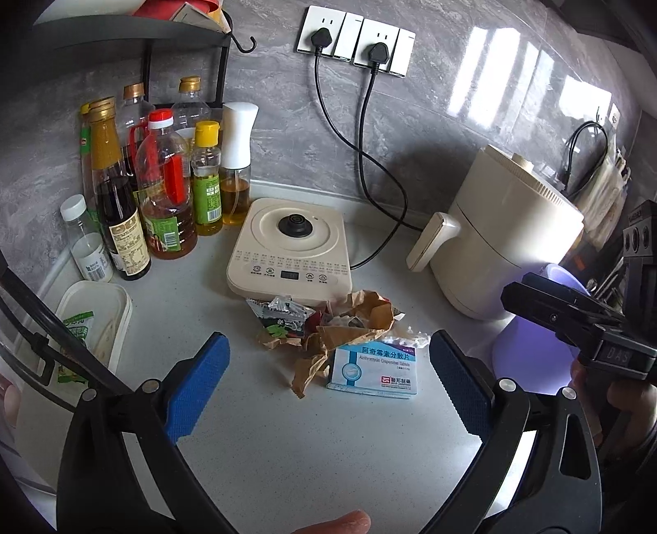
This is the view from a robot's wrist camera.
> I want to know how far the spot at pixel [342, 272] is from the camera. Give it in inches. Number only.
14.2
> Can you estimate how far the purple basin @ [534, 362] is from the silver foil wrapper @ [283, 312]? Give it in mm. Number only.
327
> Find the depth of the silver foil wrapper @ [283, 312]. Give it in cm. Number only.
24.1
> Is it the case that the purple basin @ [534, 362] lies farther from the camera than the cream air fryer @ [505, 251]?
No
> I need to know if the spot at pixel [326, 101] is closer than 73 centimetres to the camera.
Yes
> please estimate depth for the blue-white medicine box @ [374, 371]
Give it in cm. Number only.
26.5
